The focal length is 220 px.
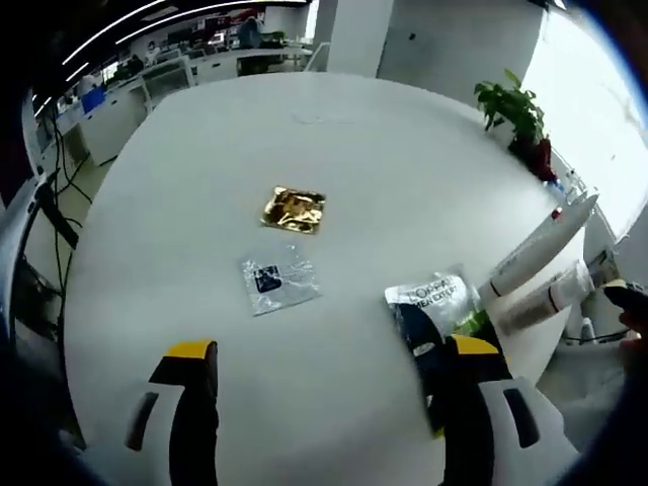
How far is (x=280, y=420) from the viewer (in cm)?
12.0

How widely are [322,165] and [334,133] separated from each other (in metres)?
0.116

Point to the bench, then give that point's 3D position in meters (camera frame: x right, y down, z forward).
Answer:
[405,192], at (0.108, -0.071, 0.284)

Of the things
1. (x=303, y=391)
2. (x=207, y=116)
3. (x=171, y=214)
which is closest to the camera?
(x=303, y=391)

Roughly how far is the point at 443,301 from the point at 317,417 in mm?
162

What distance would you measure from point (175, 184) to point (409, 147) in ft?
1.363

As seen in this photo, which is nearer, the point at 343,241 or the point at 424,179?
the point at 343,241

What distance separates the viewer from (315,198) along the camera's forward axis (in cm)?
25.3

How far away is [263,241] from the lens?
211mm

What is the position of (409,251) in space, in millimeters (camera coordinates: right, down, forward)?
(89, 10, 226)

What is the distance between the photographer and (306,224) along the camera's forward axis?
230mm

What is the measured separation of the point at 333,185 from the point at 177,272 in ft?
0.697

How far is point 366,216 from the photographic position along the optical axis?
247 millimetres

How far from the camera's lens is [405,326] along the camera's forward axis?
0.174 meters

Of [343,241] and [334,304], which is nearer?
[334,304]

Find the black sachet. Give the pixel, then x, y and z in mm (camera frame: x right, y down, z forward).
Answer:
(430, 314), at (99, 69, 183)

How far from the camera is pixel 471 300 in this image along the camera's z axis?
0.194 meters

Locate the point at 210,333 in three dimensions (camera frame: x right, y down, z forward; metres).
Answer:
(-0.102, 0.078, 0.152)

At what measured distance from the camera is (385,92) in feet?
2.095
